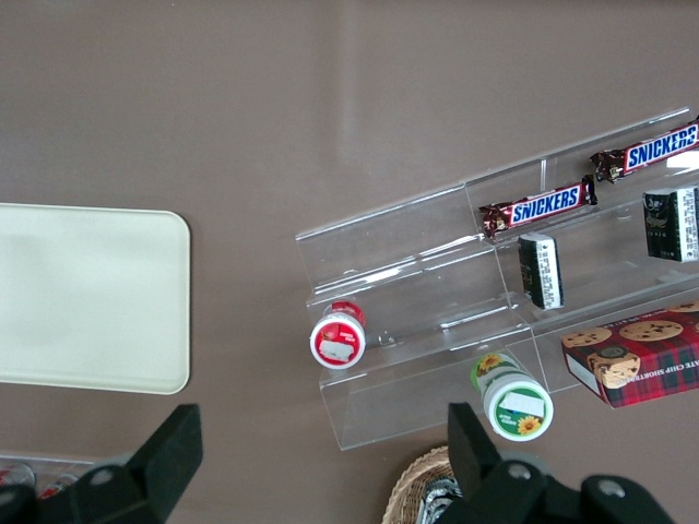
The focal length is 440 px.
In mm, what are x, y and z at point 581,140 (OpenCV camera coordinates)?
(284, -150, 550)

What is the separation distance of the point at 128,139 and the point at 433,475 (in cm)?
62.1

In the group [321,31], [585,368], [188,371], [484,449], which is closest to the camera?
[484,449]

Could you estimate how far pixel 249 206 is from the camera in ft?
1.915

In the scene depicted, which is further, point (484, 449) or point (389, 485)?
point (389, 485)

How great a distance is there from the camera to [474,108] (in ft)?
1.815

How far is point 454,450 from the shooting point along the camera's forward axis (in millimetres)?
132

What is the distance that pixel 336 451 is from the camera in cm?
61.7

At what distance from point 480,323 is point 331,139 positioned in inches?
12.37

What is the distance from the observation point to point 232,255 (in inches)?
23.33

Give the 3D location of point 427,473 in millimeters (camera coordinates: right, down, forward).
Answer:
(99, 298, 605)

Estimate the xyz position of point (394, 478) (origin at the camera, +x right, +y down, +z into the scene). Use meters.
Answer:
(0.055, 0.313, 0.618)

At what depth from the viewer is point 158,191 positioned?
59.1cm

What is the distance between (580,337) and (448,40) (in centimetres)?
38.4

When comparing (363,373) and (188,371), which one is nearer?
(363,373)

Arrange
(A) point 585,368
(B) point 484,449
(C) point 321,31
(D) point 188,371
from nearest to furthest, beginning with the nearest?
(B) point 484,449, (A) point 585,368, (C) point 321,31, (D) point 188,371

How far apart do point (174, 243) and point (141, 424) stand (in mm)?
271

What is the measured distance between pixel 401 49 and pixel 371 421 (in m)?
0.458

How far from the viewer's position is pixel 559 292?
448mm

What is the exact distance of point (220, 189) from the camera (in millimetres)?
584

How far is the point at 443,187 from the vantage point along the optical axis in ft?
1.850

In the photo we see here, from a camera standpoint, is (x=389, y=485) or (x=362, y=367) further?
(x=389, y=485)

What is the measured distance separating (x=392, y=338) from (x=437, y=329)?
0.062 m
